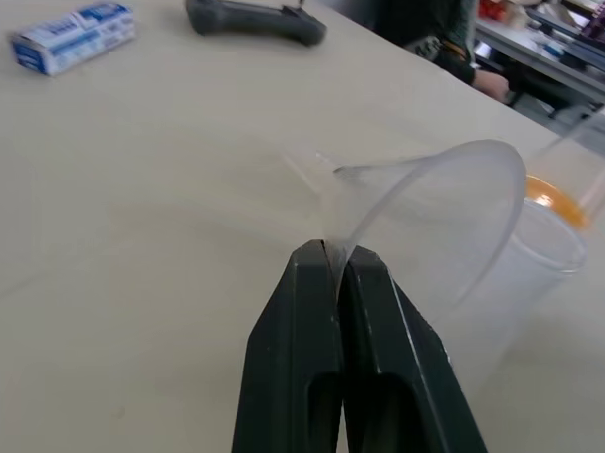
The camera is separated from point (79, 47) by 383 millimetres.
The distance from the camera to point (370, 314) comes out to 65 millimetres.
Between point (187, 35) and point (262, 336), the one lying at greater depth is point (187, 35).
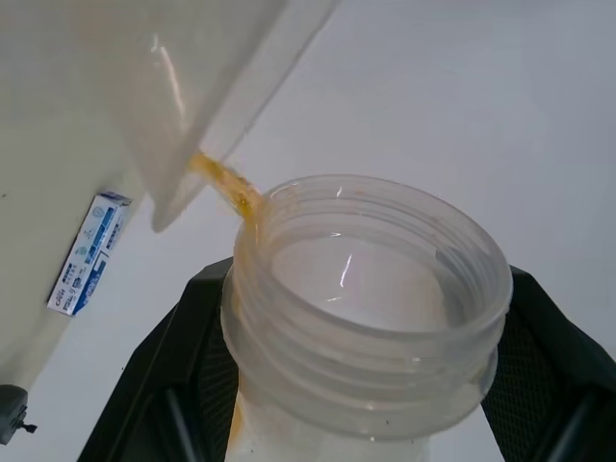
The camera is separated from point (506, 351) by 74 millimetres.
The distance from the camera to point (141, 353) comes out to 63 millimetres.
Between point (121, 216) and point (509, 437), the one lying at greater depth is point (121, 216).
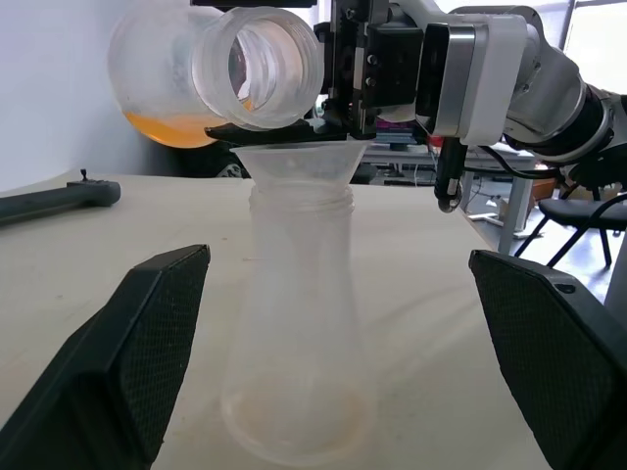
The camera is separated from point (606, 447) by 61 millimetres.
The distance from the camera to point (171, 343) comes out to 74 millimetres.
Between point (19, 375) and point (194, 434), the one lying at greater depth is point (19, 375).
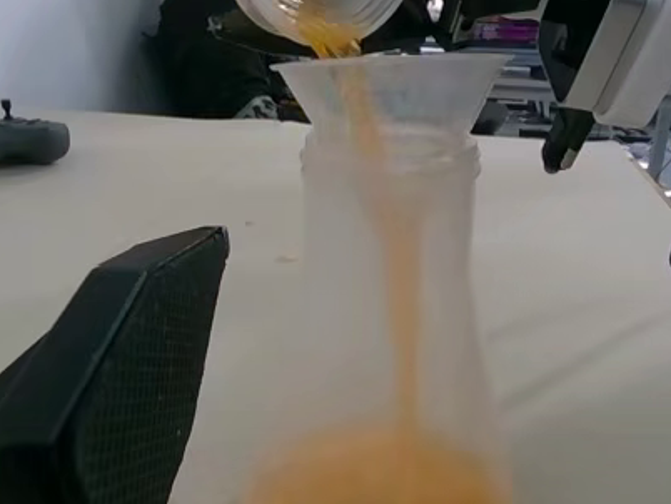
The camera is separated from point (247, 20) by 193 millimetres.
The distance from the camera to point (196, 316) comes out to 90 millimetres.
Between point (586, 356) and point (661, 202), the one lying at greater depth is point (661, 202).
